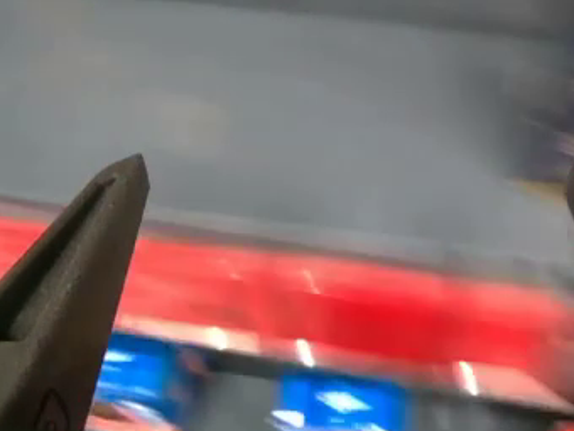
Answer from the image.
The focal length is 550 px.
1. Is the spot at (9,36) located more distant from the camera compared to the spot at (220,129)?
yes
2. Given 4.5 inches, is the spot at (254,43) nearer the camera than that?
no
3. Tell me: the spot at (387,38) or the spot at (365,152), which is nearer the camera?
spot at (365,152)
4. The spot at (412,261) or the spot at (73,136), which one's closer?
spot at (412,261)
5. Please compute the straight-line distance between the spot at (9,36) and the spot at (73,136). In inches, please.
3.2
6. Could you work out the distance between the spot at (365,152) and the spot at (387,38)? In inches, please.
2.9
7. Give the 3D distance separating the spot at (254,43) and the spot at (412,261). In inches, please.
5.2
